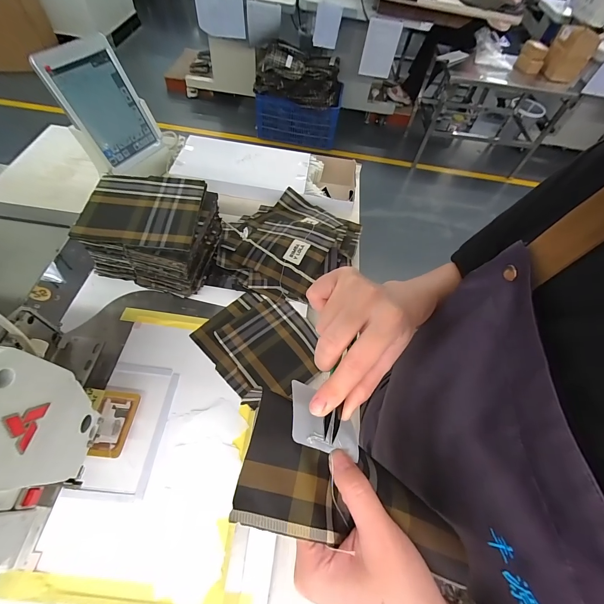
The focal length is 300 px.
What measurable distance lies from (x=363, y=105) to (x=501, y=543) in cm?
285.7

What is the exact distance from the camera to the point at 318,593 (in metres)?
0.167

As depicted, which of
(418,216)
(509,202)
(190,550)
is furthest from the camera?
(509,202)

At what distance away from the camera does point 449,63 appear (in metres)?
1.996

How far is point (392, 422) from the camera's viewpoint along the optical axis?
0.299 m

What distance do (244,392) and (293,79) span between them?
2.060 meters

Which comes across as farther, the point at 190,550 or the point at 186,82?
the point at 186,82

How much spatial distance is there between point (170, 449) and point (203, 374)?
0.358 feet

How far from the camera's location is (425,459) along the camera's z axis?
25.0 centimetres

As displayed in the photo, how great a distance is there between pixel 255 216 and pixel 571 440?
62.1 centimetres

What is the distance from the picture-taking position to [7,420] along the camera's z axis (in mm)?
224

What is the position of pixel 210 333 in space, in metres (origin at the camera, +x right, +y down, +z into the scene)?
(-0.152, 0.052, 0.503)

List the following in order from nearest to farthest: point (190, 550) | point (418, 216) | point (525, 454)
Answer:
1. point (525, 454)
2. point (190, 550)
3. point (418, 216)

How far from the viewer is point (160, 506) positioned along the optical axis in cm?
38.1

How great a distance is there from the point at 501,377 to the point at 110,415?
1.554 feet

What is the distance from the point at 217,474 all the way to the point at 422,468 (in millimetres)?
277

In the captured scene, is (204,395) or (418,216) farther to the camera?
(418,216)

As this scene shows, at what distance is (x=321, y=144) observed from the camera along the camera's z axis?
87.44 inches

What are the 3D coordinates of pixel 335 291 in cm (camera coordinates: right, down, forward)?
(2.5, -0.8, 23.0)

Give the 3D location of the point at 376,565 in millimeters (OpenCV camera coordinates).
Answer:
(41, 147, 169)

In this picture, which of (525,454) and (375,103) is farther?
(375,103)

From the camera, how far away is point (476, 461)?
0.706ft

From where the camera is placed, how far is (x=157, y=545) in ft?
1.185
